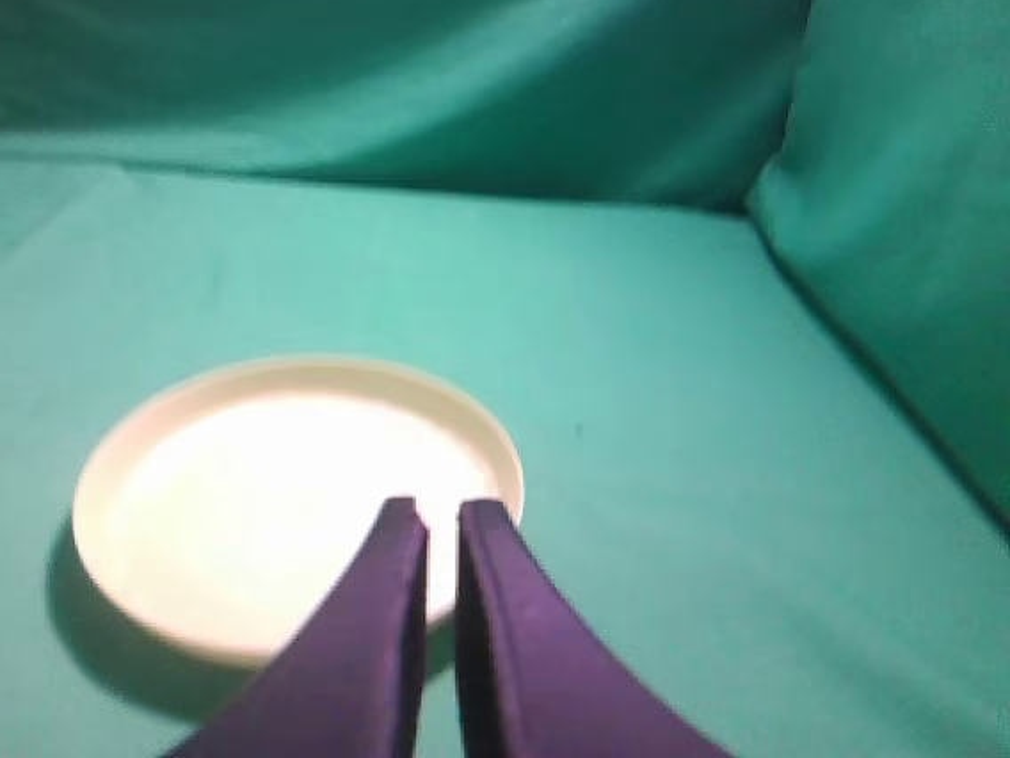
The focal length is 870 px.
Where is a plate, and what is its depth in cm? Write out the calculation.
Pixel: (233, 495)
Edges: (78, 554), (514, 452)
Size in pixels = sqrt((514 - 78)^2 + (554 - 452)^2) = 448 px
Real size ≈ 18.0 cm
Depth = focal length * real size / size in pixels = 870 * 18.0 / 448 = 35.0 cm
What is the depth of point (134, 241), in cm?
60.7
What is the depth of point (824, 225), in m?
0.555
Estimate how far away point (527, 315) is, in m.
0.536
